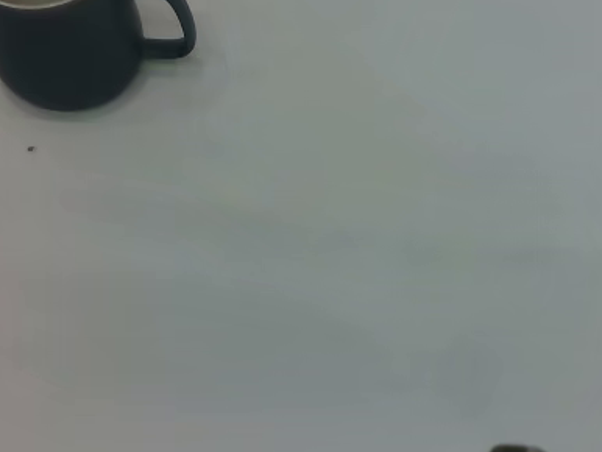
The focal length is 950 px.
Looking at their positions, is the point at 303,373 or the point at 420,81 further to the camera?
the point at 420,81

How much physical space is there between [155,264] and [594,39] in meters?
0.335

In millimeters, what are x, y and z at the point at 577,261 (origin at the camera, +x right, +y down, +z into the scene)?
(163, 21, 551)

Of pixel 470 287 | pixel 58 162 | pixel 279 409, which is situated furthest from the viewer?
pixel 58 162

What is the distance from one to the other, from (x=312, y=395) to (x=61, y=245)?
0.175 metres

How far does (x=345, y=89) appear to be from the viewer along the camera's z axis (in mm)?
627

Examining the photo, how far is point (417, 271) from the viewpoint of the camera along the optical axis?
0.550 m

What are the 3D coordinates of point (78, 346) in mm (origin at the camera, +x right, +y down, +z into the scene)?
(-121, 67, 530)

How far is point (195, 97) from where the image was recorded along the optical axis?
625mm

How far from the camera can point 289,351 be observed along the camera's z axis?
1.722 ft

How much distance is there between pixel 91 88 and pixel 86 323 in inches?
6.10

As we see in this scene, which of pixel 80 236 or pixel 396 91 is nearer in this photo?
pixel 80 236

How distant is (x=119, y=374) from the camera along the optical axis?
1.707 feet

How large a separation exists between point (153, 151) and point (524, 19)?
27.2 centimetres

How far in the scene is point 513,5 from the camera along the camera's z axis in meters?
0.665

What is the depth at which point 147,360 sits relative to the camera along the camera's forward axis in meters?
0.524

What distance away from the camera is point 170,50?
24.76 inches

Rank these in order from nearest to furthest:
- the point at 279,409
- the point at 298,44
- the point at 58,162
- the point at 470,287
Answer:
the point at 279,409
the point at 470,287
the point at 58,162
the point at 298,44

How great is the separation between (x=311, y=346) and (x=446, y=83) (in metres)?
0.212

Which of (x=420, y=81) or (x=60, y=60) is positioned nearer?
(x=60, y=60)

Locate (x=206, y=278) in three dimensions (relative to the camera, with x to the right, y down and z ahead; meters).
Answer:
(-0.054, 0.030, 0.552)

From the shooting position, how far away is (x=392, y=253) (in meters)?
0.557

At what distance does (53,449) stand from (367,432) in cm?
16.2
